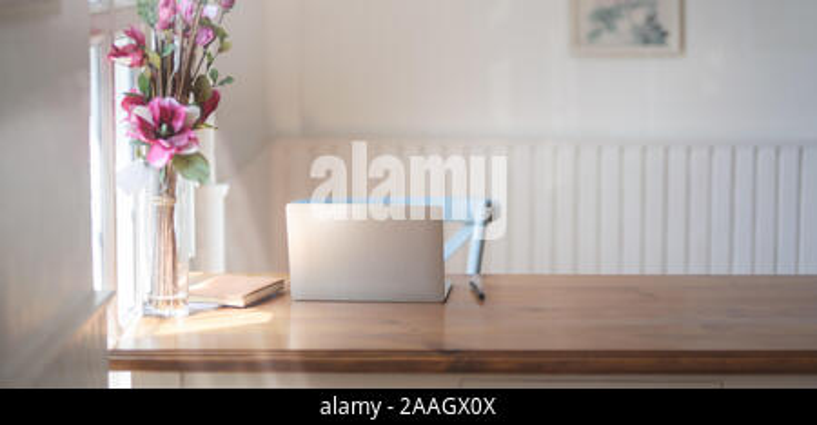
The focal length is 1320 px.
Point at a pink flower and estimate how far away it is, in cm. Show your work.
Location: (166, 129)
Opposite edges: (135, 108), (196, 151)
Size in pixels = √((196 - 135)² + (151 - 108)²) = 75 px
Actual size ≈ 13.7 cm
Distance from the camera = focal length · actual size / size in pixels = 1320 · 13.7 / 75 = 241.1 cm
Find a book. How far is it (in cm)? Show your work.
Location: (236, 289)
Opposite edges: (191, 293), (284, 286)
Size in pixels = √((284 - 191)² + (293 - 286)²) = 93 px
Actual size ≈ 18.4 cm
Distance from the camera = focal length · actual size / size in pixels = 1320 · 18.4 / 93 = 261.2 cm
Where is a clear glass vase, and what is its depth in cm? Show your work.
Location: (167, 244)
Opposite edges: (166, 316), (167, 168)
Size in pixels = √((167 - 166)² + (316 - 168)²) = 148 px
Actual size ≈ 28.0 cm
Distance from the camera = focal length · actual size / size in pixels = 1320 · 28.0 / 148 = 249.7 cm
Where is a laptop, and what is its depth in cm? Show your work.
Location: (364, 255)
Opposite edges: (289, 246), (443, 266)
Size in pixels = √((443 - 289)² + (266 - 246)²) = 155 px
Actual size ≈ 30.1 cm
Distance from the camera = focal length · actual size / size in pixels = 1320 · 30.1 / 155 = 256.3 cm
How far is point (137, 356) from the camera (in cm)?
224.9
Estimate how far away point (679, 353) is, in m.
2.214
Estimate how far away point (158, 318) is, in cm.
247.7
